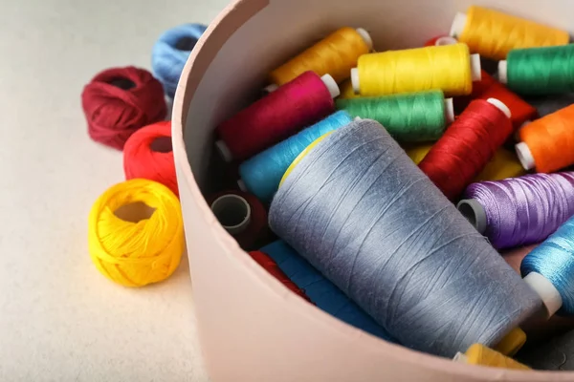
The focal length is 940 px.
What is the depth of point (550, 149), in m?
0.435
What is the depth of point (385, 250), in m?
0.356
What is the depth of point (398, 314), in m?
0.359
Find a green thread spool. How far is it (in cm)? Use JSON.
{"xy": [406, 114], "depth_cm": 43.7}
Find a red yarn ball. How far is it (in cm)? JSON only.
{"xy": [121, 104], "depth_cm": 52.4}
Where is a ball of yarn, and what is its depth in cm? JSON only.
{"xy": [136, 233], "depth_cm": 46.6}
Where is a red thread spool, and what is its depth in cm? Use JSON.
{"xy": [277, 116], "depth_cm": 43.5}
